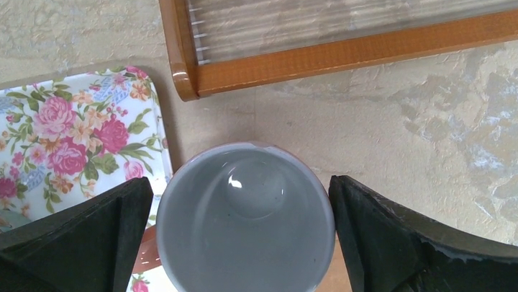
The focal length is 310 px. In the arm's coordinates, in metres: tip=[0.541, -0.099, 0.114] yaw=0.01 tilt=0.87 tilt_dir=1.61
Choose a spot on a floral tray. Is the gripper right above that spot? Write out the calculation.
Floral tray: at (52, 138)
Spot straight below the gripper: (246, 173)
Gap right in the image ≈ -0.156 m
Gap up in the image ≈ 0.023 m
Image right, in the arm's axes = (cos(yaw), sin(yaw)) = (cos(0.01), sin(0.01)) = (1.000, 0.010)
Image up, in the arm's axes = (-sin(yaw), cos(yaw)) = (-0.010, 1.000)
Move = gap right · image right + gap up · image up = -0.156 · (1.000, 0.010) + 0.023 · (-0.010, 1.000) = (-0.156, 0.021) m
New position = tip + move = (0.541, -0.099) + (-0.156, 0.021) = (0.385, -0.078) m
Length of the move = √((-0.156)² + 0.021²) = 0.157 m
Lined up (within 0.02 m)? 0.157 ≥ 0.02, so no
